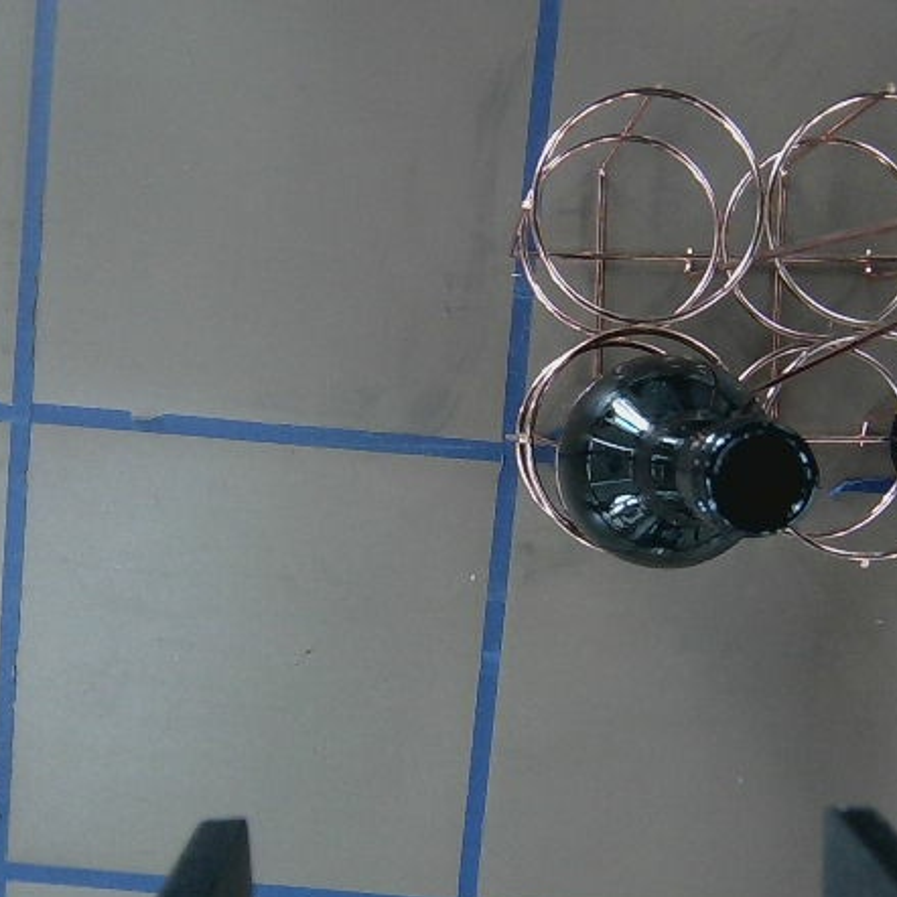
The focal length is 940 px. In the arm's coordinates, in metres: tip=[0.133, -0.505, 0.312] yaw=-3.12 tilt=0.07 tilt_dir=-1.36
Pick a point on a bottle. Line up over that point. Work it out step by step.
Bottle: at (662, 410)
Spot straight below the gripper: (496, 587)
Error right in the image ~ 0.051 m
Error up in the image ~ 0.078 m
Image right, in the arm's axes = (cos(yaw), sin(yaw)) = (cos(-3.12), sin(-3.12)) = (-1.000, -0.022)
Image up, in the arm's axes = (-sin(yaw), cos(yaw)) = (0.022, -1.000)
Move = error right * image right + error up * image up = 0.051 * (-1.000, -0.022) + 0.078 * (0.022, -1.000) = (-0.049, -0.079) m
New position = tip + move = (0.133, -0.505) + (-0.049, -0.079) = (0.084, -0.584) m
Length of the move = sqrt((-0.049)**2 + (-0.079)**2) = 0.093 m
Lined up before the move (within 0.02 m)? 0.093 >= 0.02, so no
